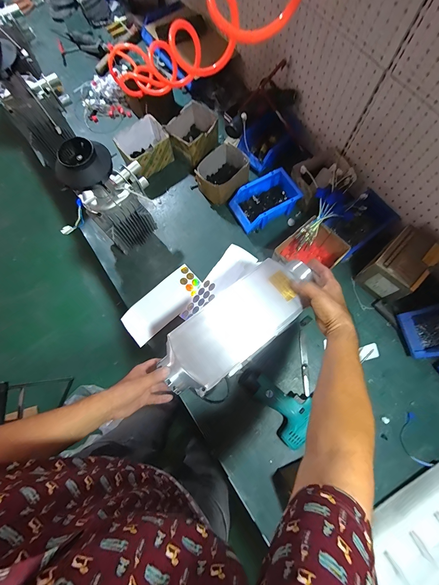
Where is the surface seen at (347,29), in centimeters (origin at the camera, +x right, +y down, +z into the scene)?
(27.3, -56.4, 57.1)

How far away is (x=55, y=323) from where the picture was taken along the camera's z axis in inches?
57.85

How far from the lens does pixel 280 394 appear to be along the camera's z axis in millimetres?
648

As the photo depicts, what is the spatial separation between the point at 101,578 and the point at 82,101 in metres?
1.306

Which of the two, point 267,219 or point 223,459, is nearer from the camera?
point 223,459

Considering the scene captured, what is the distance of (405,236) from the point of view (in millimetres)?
649

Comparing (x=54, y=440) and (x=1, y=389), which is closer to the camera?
(x=54, y=440)

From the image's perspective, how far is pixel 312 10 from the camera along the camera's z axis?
0.615 metres

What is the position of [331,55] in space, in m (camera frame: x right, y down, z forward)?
(0.269, -0.570, 0.642)

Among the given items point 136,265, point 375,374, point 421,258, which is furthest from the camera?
point 136,265

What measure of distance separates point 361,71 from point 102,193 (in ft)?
2.127

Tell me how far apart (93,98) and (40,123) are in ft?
1.072

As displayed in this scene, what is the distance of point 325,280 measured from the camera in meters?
0.533

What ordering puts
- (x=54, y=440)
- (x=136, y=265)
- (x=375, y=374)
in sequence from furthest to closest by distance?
(x=136, y=265) → (x=375, y=374) → (x=54, y=440)

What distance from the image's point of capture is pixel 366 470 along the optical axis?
0.292m

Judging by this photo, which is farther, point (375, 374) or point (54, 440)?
point (375, 374)

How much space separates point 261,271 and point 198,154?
51.7cm

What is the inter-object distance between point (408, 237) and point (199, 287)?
548mm

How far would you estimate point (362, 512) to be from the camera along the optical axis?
10.28 inches

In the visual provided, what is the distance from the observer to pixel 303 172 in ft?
2.419

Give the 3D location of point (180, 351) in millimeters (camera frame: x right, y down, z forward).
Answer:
(-78, 118, 528)

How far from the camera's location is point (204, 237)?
2.685 feet

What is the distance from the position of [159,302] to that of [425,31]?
2.559 feet
